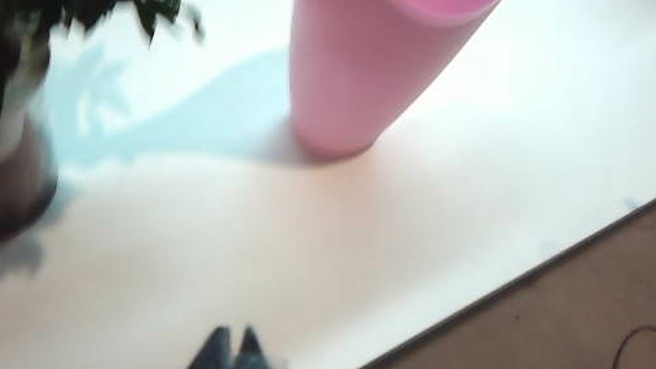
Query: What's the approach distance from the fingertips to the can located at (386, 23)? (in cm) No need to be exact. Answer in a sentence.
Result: In the gripper's forward direction, the gap from the tips to the can located at (386, 23) measures 28 centimeters.
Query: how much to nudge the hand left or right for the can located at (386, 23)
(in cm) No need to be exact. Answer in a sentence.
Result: Lining my fingers up with the can located at (386, 23) takes a sideways move of 6 centimeters to the right.
